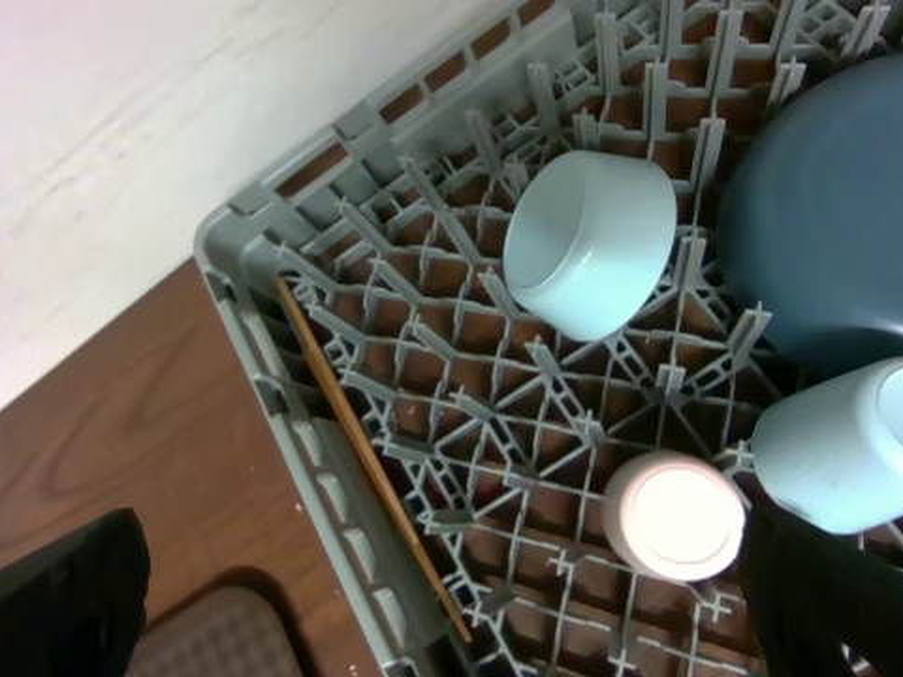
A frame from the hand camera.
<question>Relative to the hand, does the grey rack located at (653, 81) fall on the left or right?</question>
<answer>right</answer>
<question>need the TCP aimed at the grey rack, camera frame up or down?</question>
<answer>up</answer>
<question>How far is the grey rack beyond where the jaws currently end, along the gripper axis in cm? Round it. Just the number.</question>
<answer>34</answer>
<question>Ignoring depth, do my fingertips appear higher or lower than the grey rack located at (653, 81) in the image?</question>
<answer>lower</answer>
